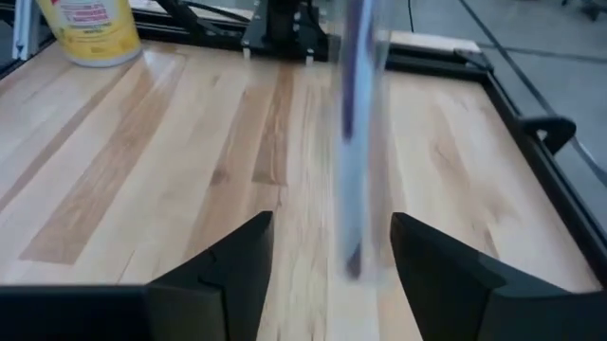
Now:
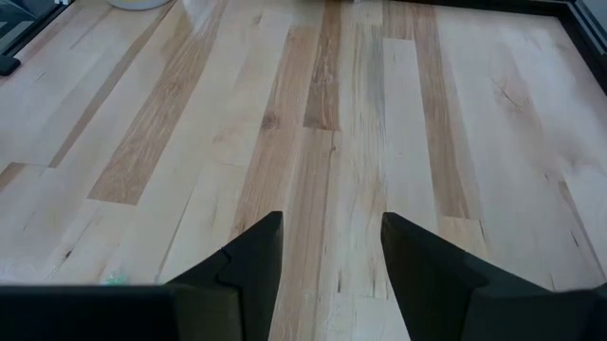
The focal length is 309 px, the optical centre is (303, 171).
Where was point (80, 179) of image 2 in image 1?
[13, 238]
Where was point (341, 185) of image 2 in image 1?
[285, 239]
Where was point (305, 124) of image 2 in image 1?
[254, 179]
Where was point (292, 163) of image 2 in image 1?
[238, 218]
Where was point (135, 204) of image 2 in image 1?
[72, 263]
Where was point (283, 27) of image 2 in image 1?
[239, 87]
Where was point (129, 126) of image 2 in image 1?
[76, 182]
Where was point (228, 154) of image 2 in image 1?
[175, 210]
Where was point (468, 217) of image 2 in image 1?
hidden
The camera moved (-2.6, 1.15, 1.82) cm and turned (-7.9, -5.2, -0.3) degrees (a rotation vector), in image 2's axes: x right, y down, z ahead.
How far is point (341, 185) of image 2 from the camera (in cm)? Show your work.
In image 1: (285, 239)
Lens distortion: small
With the camera's turn undone = (285, 239) rotated by (7.9, 5.2, 0.3) degrees = (313, 195)
Disparity in x = 313 - 341 = -28 px
Pixels from centre = 313 - 303 = 10 px
Depth = (focal length · move right - pixels from centre · move ahead) / disparity = (309 · (-2.6) - 10 · 1.82) / (-28) = (-803.4 - 18.2) / (-28) = -821.6 / (-28) = 29.3 cm
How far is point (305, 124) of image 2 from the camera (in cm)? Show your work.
In image 1: (254, 179)
Lens distortion: small
With the camera's turn undone = (254, 179) rotated by (7.9, 5.2, 0.3) degrees = (282, 136)
Disparity in x = 282 - 305 = -23 px
Pixels from centre = 282 - 303 = -21 px
Depth = (focal length · move right - pixels from centre · move ahead) / disparity = (309 · (-2.6) - (-21) · 1.82) / (-23) = (-803.4 - (-38.22)) / (-23) = -765.18 / (-23) = 33.3 cm
